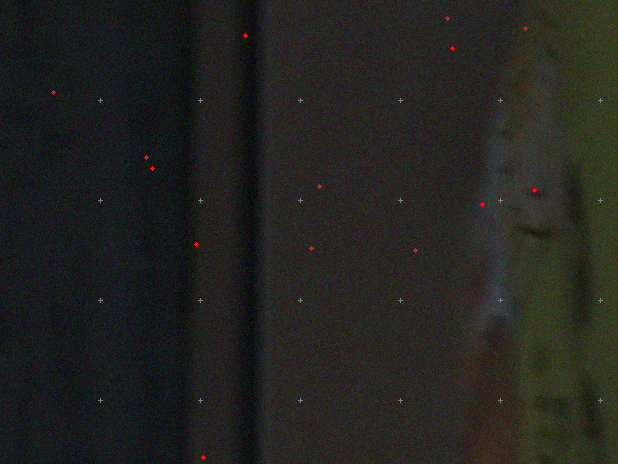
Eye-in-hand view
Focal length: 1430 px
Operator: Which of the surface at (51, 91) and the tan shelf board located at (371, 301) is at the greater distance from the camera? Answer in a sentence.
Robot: Of the surface at (51, 91) and the tan shelf board located at (371, 301), the one farther from the camera is the surface at (51, 91).
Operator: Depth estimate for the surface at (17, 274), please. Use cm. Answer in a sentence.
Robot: The surface at (17, 274) has a depth from the camera of 102.6 cm.
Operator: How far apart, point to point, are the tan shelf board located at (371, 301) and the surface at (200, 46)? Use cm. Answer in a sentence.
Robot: A string stretched from the tan shelf board located at (371, 301) to the surface at (200, 46) would measure 74.5 cm.
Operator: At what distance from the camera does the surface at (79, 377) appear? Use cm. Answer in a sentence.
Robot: Along the camera's viewing axis, the surface at (79, 377) is 100.8 cm out.
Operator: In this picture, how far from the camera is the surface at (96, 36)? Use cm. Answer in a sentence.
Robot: The depth of the surface at (96, 36) is 108.9 cm.
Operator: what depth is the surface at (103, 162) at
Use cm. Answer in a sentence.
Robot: Measured from the camera, the surface at (103, 162) is 105.8 cm away.
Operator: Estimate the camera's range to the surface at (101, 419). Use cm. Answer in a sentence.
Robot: The picture puts the surface at (101, 419) at a depth of 100.0 cm.
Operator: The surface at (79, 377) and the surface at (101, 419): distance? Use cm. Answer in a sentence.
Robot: The segment joining the surface at (79, 377) and the surface at (101, 419) has a length of 3.3 cm.
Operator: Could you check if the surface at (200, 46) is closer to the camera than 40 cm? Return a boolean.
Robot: False
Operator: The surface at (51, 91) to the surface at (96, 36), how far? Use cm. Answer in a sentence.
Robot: From the surface at (51, 91) to the surface at (96, 36) it is 5.5 cm.
